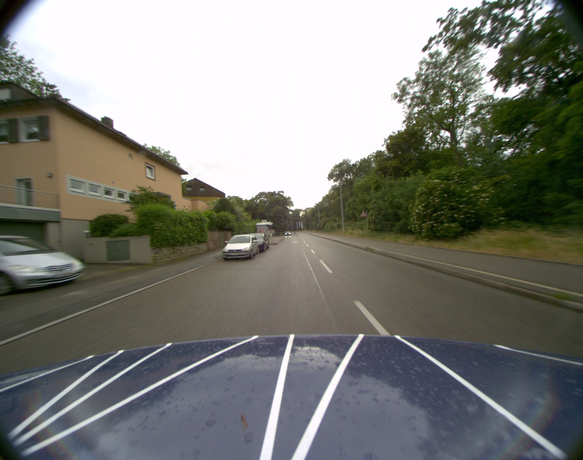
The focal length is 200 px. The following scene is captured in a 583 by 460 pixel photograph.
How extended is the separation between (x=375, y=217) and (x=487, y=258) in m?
16.1

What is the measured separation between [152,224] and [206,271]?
458 centimetres

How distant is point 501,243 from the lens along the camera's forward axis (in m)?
8.65

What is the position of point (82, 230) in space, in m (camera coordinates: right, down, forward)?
(-12.26, -0.08, 11.95)

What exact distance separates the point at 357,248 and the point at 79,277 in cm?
1471

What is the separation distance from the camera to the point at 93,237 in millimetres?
12909

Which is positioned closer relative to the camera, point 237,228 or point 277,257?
point 277,257

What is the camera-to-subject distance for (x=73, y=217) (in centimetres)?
1151

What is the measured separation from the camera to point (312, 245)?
2021 cm

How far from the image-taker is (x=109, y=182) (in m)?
13.9

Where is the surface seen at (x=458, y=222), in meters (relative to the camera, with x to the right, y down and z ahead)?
(10.79, -0.66, 13.33)

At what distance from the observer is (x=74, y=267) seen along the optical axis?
267 inches

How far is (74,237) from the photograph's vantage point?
1150 cm

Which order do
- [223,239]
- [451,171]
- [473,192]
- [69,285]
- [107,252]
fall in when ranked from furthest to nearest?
[223,239], [451,171], [473,192], [107,252], [69,285]

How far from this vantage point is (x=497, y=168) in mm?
20779

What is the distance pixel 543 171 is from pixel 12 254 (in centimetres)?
2501

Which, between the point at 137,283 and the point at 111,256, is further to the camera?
the point at 111,256

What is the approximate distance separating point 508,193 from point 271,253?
1962 cm

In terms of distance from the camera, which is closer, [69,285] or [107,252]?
[69,285]

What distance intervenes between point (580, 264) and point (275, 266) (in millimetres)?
9692

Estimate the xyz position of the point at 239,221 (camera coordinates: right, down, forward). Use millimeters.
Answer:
(-7144, -1427, 27398)

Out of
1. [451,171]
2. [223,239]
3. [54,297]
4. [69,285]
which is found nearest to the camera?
[54,297]

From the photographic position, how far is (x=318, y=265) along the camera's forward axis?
941cm
